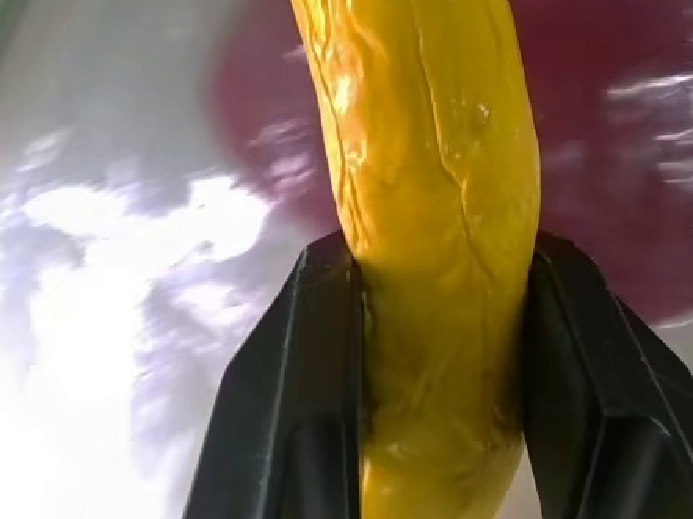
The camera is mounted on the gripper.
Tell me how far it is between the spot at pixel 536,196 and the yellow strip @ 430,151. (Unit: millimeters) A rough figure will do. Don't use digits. Fifteen millimetres.
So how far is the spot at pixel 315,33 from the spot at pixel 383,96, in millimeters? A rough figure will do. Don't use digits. Thirteen millimetres.
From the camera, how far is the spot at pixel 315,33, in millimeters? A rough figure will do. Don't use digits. Seventy-two millimetres.
